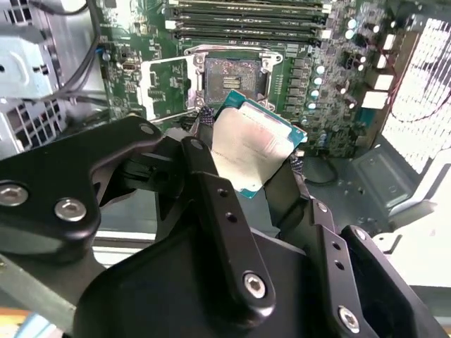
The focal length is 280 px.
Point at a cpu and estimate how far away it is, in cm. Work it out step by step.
Location: (254, 144)
Endpoints: (213, 126), (280, 167)
Span in pixels = √((280 - 213)² + (167 - 126)²) = 79 px
Real span ≈ 4.3 cm
Depth = focal length · real span / span in pixels = 280 · 4.3 / 79 = 15.2 cm
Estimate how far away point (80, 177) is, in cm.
7.0
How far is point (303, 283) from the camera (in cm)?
7.9
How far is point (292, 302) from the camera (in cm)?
7.1
